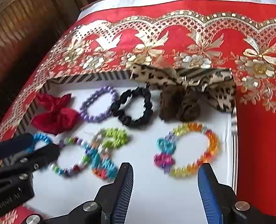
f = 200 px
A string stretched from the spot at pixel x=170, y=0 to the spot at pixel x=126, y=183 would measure 0.412 meters.
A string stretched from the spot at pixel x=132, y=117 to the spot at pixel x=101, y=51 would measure 0.222 meters.
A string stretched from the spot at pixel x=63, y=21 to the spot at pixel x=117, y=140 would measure 0.646 meters.
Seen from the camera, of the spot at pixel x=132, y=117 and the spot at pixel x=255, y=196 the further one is the spot at pixel x=132, y=117.
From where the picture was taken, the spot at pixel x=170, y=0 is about 0.386 meters away.
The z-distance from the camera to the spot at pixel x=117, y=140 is 0.254 meters.
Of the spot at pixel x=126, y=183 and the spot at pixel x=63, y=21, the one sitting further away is the spot at pixel x=63, y=21.
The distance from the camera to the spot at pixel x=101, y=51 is 0.426 meters.
